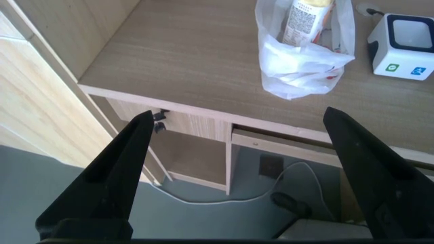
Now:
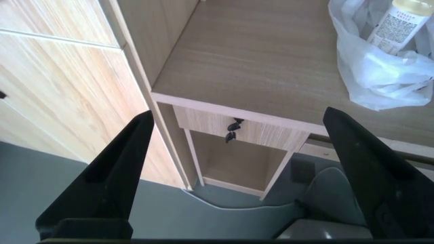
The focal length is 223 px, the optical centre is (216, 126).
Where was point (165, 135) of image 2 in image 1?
[110, 127]
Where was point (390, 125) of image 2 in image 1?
[298, 112]
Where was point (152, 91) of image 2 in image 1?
[79, 83]
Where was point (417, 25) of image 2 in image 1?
[316, 16]
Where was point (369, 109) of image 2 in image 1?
[282, 98]
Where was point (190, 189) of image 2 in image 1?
[159, 184]
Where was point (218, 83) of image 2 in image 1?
[141, 75]
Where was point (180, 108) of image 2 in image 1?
[112, 101]
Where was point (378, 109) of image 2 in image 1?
[290, 98]
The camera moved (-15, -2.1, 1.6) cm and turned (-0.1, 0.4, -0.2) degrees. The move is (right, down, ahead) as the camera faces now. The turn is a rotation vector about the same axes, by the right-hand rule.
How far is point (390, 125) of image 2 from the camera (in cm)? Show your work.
Same point in image 1: (298, 112)
Lens distortion: small
Without the rotation = (298, 112) rotated by (0.1, -0.4, 0.2) degrees = (296, 112)
Shift in x = 296 - 390 = -94 px
Pixels from centre = 296 - 216 = 80 px
Depth = (focal length · move right - pixels from centre · move ahead) / shift = (223 · (-15) - 80 · 1.6) / (-94) = (-3345 - 128) / (-94) = -3473 / (-94) = 36.9 cm
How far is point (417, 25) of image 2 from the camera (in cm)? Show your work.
Same point in image 1: (316, 16)
Lens distortion: small
Without the rotation = (316, 16) rotated by (0.1, -0.4, 0.2) degrees = (315, 16)
Shift in x = 315 - 417 = -102 px
Pixels from centre = 315 - 216 = 99 px
Depth = (focal length · move right - pixels from centre · move ahead) / shift = (223 · (-15) - 99 · 1.6) / (-102) = (-3345 - 158.4) / (-102) = -3503.4 / (-102) = 34.3 cm
